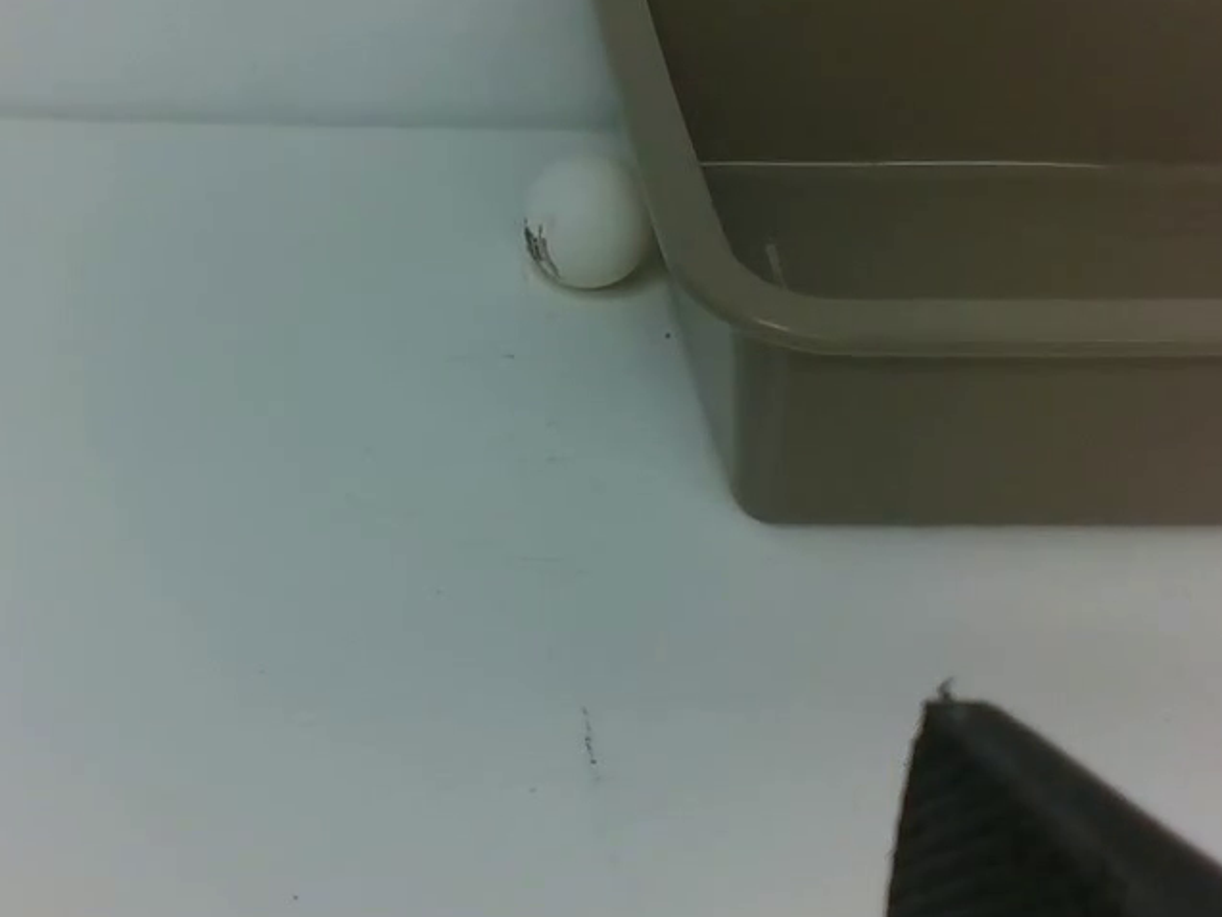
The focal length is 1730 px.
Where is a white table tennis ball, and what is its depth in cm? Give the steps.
Position in the image: (584, 194)
Endpoints: (587, 154), (587, 288)
Apparent size = 288 - 154 = 134 px
Real size: about 4.0 cm
Distance = focal length * real size / apparent size = 1730 * 4.0 / 134 = 51.6 cm
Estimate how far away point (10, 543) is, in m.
0.435
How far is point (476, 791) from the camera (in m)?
0.386
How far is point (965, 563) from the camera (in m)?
0.448
